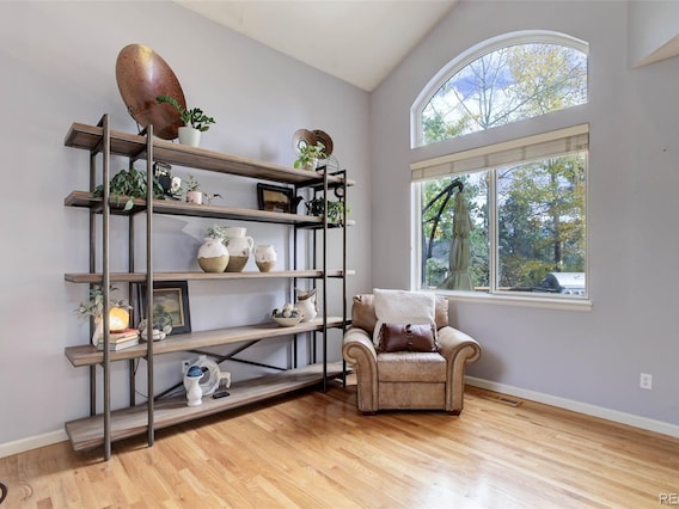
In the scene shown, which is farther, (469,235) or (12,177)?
(469,235)

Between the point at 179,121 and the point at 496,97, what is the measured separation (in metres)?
2.70

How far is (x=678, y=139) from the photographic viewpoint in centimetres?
242

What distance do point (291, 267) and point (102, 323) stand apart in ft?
5.33

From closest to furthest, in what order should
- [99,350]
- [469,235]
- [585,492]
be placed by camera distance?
1. [585,492]
2. [99,350]
3. [469,235]

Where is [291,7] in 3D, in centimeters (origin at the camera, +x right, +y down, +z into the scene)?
(-39, -203, 316)

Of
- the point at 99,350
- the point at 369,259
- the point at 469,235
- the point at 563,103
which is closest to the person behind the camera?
the point at 99,350

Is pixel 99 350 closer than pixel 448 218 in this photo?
Yes

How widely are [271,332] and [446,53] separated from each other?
3.11m

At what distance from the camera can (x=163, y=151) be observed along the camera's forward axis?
2.56m

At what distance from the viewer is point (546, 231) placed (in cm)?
310

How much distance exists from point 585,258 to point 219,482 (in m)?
2.91

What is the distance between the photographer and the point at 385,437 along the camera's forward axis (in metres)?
2.48

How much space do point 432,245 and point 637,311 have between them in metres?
1.83

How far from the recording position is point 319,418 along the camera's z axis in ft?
9.18

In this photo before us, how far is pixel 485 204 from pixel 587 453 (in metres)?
2.09

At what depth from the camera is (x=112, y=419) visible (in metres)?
2.45

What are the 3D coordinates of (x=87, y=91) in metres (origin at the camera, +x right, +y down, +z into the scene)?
(-1.65, -1.08, 2.58)

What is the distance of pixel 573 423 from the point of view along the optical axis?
2649 mm

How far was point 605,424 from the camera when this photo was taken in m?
2.63

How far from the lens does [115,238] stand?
8.72ft

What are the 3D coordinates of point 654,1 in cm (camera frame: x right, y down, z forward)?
(201, -162, 236)

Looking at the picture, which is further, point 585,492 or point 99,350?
point 99,350
